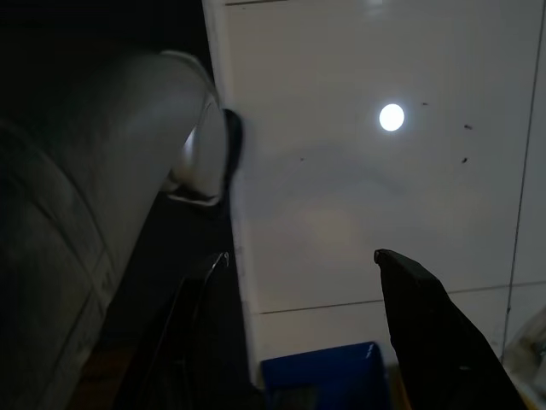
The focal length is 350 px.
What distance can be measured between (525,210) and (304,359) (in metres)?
0.530

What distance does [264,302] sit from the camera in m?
0.704

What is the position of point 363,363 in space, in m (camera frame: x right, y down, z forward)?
(0.189, 0.351, 0.729)

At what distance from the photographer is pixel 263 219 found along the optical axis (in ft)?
2.148

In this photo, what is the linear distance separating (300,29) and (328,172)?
0.804 ft

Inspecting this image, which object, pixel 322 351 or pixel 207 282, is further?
pixel 322 351

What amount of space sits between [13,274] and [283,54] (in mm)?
541

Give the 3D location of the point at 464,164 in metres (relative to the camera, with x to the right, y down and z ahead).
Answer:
(0.348, -0.063, 0.632)

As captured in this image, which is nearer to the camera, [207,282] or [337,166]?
[207,282]

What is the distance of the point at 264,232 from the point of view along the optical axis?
2.165 ft

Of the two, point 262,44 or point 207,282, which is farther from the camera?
point 262,44

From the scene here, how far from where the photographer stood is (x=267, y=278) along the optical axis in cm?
68.7

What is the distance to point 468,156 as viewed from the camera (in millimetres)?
629

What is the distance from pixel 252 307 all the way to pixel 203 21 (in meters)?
0.538

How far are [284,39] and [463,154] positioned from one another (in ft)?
1.248

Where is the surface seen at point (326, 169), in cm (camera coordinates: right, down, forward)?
(9.3, -5.3, 63.0)

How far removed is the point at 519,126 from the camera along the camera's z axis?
61.5 cm

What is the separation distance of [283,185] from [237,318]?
298 mm

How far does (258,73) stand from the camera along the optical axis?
23.13 inches

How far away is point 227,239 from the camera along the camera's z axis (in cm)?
66.6

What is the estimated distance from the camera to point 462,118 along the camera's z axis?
610 mm
